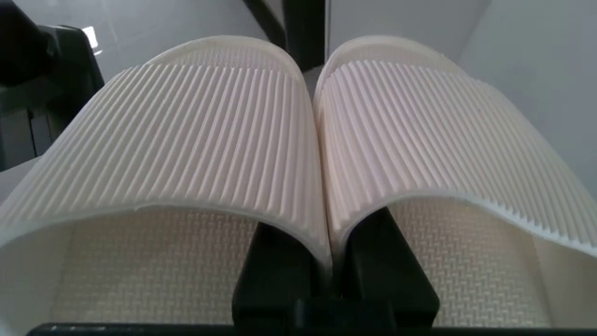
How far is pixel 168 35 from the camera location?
1.090 m

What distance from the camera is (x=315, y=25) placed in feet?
2.679

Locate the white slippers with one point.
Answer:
(317, 140)

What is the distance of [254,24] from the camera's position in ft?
3.464
